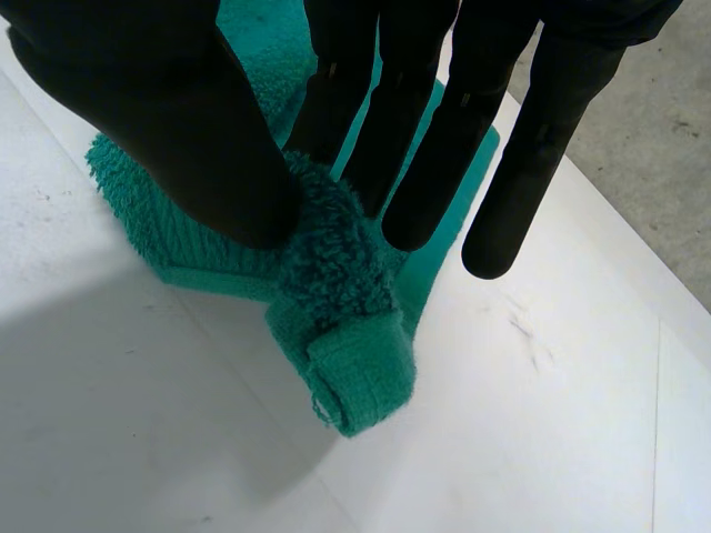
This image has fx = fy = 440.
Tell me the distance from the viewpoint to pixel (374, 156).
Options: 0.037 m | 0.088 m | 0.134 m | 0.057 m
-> 0.134 m
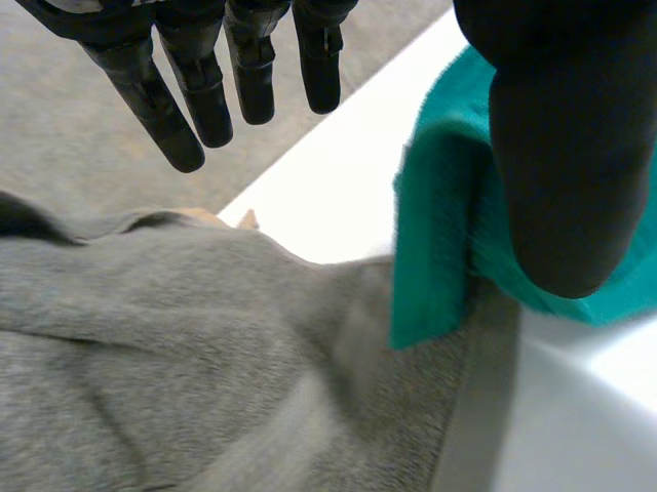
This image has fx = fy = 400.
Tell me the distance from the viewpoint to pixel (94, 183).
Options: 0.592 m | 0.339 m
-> 0.592 m
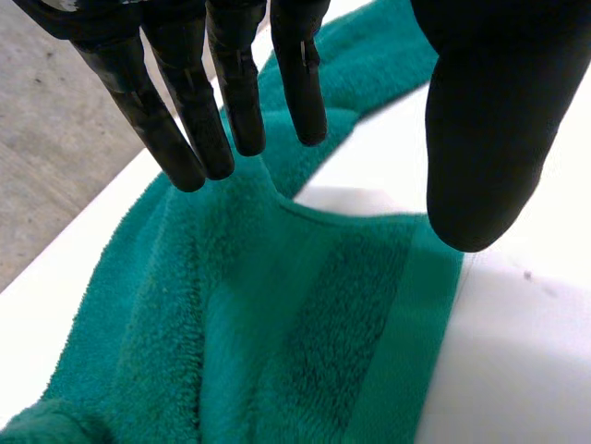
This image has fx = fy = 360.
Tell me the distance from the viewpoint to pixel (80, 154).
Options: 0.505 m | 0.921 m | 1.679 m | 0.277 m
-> 0.505 m
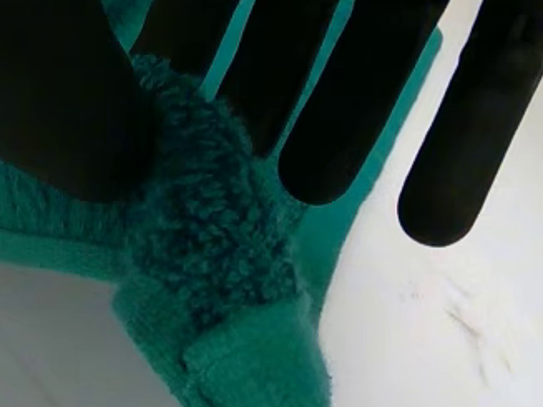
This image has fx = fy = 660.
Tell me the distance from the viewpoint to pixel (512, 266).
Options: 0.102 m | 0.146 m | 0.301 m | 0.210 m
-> 0.301 m
